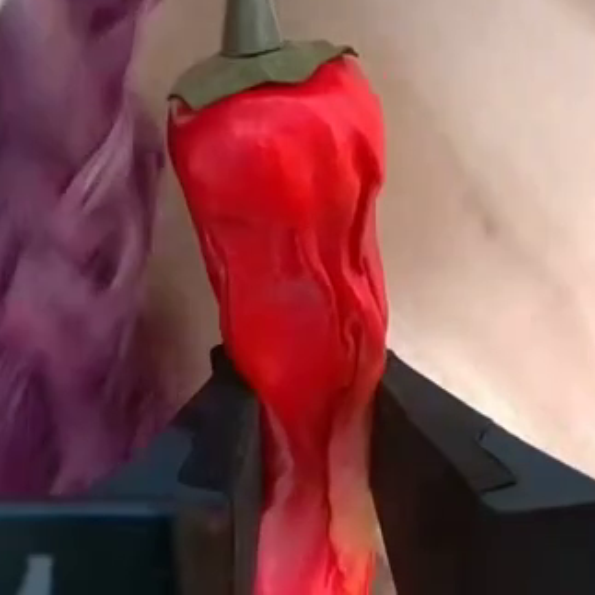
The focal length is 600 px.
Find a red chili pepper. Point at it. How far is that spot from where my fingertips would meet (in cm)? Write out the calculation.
Where the fingertips would meet: at (319, 370), depth ≈ 10.9 cm
Red chili pepper: at (291, 247), depth ≈ 8.5 cm
Forward = object depth - fingertip depth = 8.5 - 10.9 = -2.4 cm
Right of the fingertips ≈ -0.6 cm
Down from the fingertips ≈ -2.1 cm
Total distance = √(forward² + right² + down²) = √((-2.4)² + (-0.6)² + (-2.1)²) = 3.2 cm
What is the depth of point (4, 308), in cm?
13.2
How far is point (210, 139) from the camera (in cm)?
8.3
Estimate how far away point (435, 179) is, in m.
0.130
